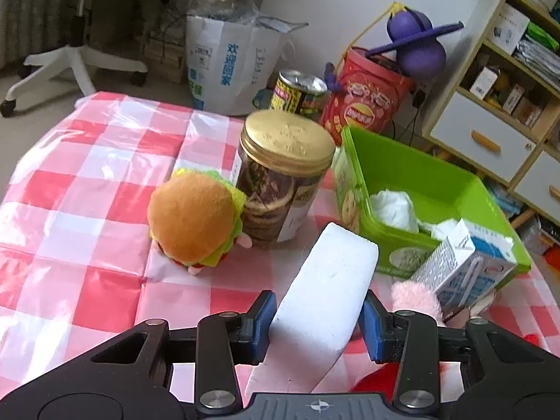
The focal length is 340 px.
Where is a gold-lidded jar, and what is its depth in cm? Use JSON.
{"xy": [284, 183], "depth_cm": 27.3}
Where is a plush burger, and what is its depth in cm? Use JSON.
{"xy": [196, 224], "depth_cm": 23.5}
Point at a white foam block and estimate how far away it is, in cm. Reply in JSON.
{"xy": [325, 292], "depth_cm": 13.4}
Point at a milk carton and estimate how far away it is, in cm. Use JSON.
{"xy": [469, 269], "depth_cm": 28.1}
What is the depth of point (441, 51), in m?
0.972
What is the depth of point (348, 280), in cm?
14.1
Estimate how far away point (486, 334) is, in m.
0.087
